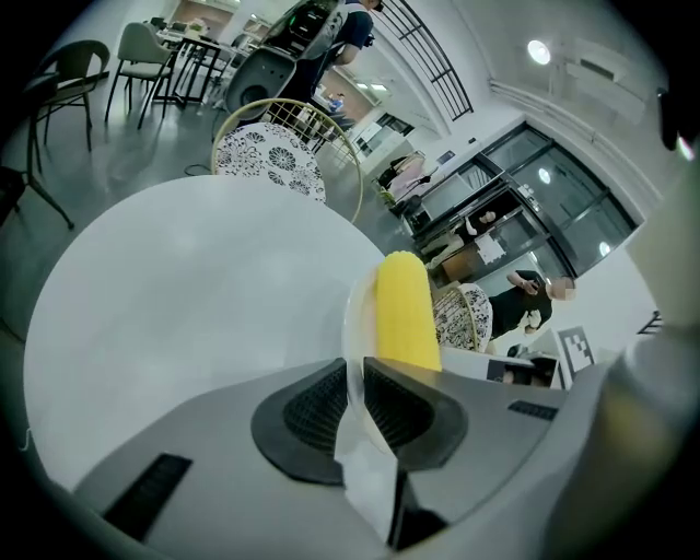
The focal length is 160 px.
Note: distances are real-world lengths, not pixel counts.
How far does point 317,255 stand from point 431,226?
13.197 ft

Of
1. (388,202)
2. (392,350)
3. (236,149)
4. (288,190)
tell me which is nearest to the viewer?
(392,350)

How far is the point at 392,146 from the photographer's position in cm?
381.7

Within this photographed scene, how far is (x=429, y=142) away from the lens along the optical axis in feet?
11.476

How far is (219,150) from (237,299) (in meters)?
0.498

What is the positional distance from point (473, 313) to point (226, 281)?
65.9 cm

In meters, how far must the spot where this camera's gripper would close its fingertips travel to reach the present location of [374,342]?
0.024

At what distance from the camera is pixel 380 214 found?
3.068 metres

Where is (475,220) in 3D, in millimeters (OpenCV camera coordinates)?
(2580, -1245, 2896)

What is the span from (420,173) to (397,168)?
59.1 centimetres

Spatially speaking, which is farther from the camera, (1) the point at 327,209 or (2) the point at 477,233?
(2) the point at 477,233

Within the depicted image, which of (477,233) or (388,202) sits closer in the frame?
(477,233)

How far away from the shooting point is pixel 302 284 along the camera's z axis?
175mm

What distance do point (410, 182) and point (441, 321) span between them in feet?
12.875

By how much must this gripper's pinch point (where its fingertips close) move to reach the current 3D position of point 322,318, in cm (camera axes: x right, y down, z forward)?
(-4.0, -1.1, 6.3)

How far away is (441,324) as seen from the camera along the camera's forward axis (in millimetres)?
623

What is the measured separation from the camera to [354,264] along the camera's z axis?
0.262m

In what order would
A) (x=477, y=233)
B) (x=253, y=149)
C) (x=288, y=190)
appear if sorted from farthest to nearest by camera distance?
1. (x=477, y=233)
2. (x=253, y=149)
3. (x=288, y=190)

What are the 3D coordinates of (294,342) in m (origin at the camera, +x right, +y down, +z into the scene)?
(-0.051, 0.057, 0.139)

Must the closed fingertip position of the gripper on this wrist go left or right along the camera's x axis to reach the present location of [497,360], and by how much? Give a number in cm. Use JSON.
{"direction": "right", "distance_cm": 12.1}

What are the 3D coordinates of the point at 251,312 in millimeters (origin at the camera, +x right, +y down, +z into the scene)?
(-84, 27, 123)

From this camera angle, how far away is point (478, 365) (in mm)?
119

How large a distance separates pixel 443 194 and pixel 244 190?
4544 millimetres

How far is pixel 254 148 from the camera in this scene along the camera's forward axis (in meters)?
0.393

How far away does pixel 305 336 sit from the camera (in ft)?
0.490

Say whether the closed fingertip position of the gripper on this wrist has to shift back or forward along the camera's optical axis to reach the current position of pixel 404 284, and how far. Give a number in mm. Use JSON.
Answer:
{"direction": "forward", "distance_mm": 30}

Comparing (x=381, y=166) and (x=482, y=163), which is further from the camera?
(x=381, y=166)
